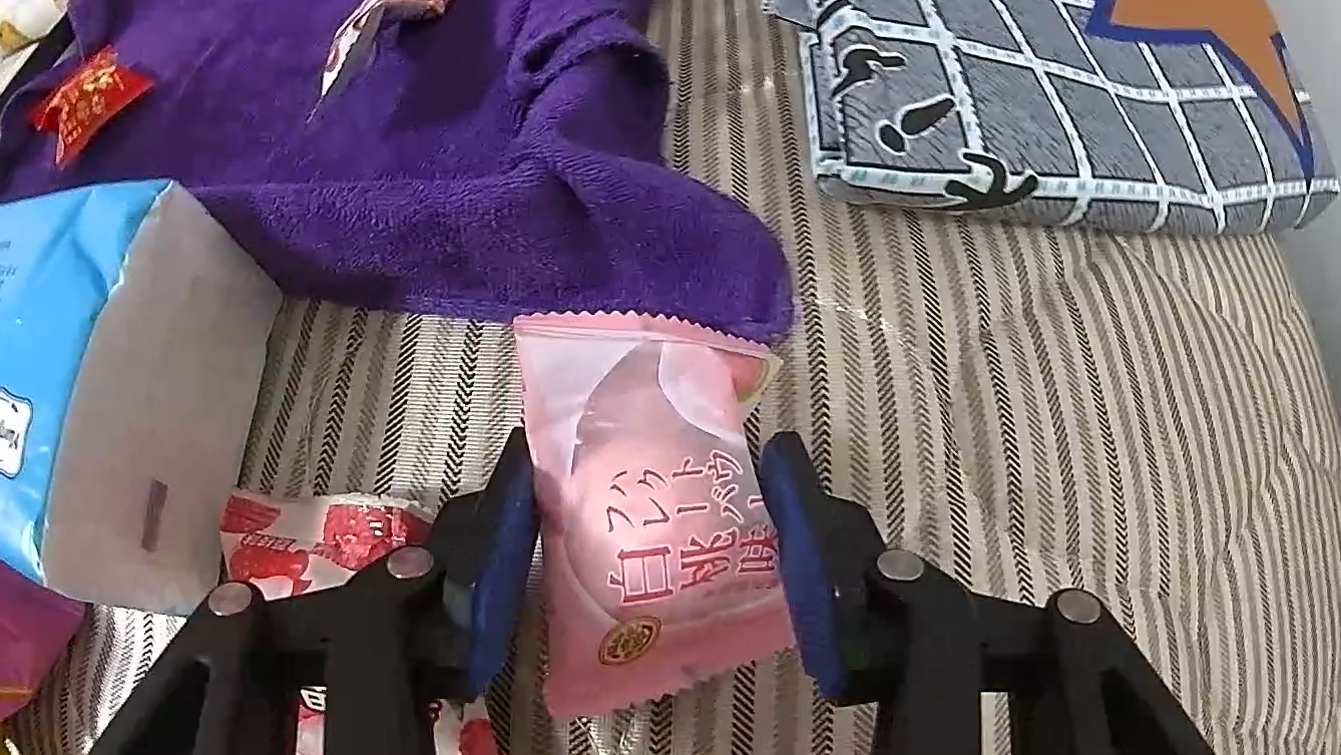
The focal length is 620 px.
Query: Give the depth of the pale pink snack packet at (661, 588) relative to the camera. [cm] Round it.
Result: The depth is 9 centimetres.
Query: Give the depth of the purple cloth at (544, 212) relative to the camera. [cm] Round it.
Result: The depth is 12 centimetres.
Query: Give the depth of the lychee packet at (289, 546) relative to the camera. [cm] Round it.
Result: The depth is 10 centimetres.
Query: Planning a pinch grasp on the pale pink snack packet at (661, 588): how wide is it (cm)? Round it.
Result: It measures about 4 centimetres.
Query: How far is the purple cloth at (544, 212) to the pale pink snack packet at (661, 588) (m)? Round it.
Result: 0.07 metres or so.
